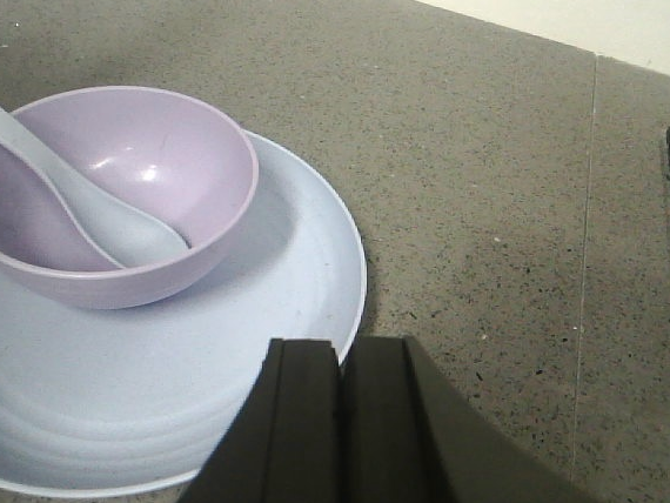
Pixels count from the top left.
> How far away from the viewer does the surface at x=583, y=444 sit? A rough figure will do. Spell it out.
eleven inches
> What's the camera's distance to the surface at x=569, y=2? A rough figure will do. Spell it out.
twenty-one inches
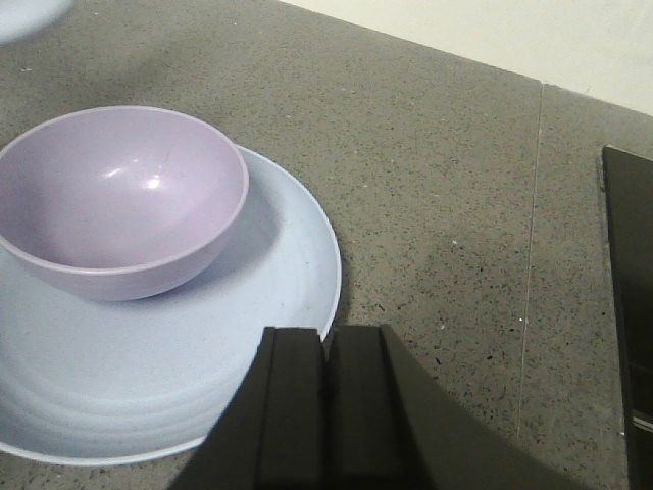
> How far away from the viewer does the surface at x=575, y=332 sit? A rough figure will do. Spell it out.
thirteen inches
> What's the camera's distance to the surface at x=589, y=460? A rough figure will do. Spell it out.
eleven inches
